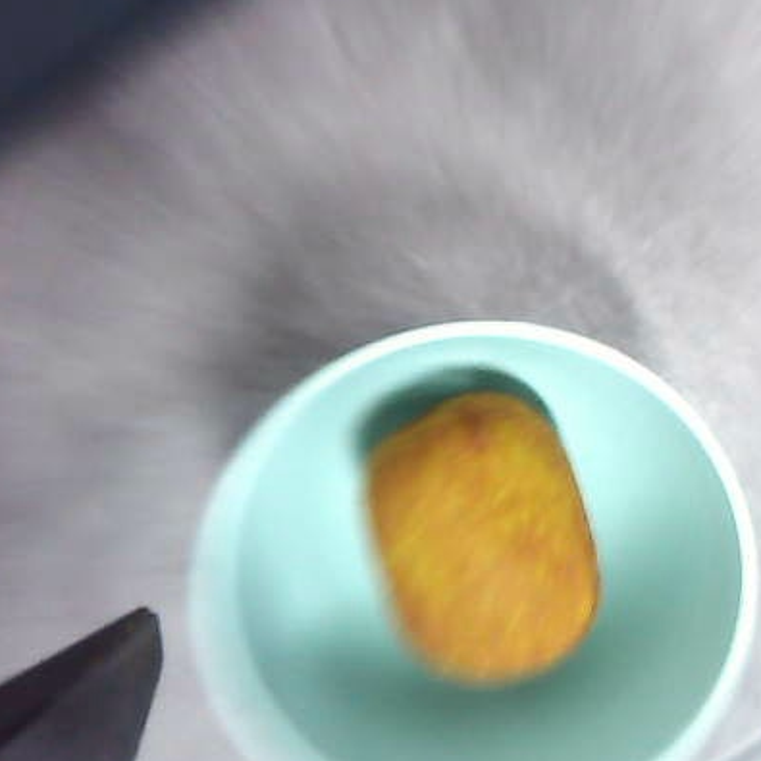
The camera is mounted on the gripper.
I'd like to know the width of the orange-brown fruit. In centimeters, please.
4.8 centimetres.
How long is it, the orange-brown fruit? In centimeters, please.
6.8 centimetres.
